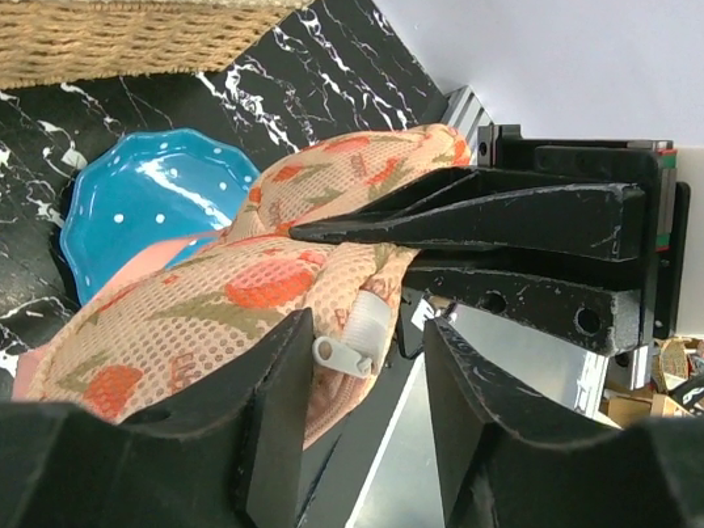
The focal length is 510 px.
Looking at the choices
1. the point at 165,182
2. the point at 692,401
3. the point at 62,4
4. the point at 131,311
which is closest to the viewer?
the point at 131,311

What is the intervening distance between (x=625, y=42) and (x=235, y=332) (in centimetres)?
67.7

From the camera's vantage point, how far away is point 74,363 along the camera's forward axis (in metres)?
0.169

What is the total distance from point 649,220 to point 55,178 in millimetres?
411

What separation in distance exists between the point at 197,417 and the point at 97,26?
352 millimetres

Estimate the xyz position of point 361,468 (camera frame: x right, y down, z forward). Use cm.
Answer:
(1.0, 22.1, 55.5)

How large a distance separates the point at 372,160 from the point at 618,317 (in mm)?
153

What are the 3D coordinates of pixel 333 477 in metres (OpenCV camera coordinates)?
(-0.018, 0.221, 0.531)

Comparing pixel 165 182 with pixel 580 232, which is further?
pixel 165 182

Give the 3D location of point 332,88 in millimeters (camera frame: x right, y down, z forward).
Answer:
(-23, -205, 595)

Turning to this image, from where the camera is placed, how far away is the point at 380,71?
2.137 ft

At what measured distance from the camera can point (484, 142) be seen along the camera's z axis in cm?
21.4

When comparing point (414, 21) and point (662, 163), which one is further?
point (414, 21)

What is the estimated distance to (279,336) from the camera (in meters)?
0.121

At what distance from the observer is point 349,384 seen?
0.469 ft

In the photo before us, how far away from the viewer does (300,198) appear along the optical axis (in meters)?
0.252

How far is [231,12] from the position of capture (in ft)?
1.257

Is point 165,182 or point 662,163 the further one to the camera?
point 165,182

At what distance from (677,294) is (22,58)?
0.402 meters

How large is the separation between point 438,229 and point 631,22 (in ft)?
1.970

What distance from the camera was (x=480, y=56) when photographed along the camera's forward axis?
2.353 feet

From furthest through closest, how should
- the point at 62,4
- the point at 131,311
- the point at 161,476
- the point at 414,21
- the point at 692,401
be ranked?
the point at 692,401 → the point at 414,21 → the point at 62,4 → the point at 131,311 → the point at 161,476

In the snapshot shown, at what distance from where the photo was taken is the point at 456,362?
105mm
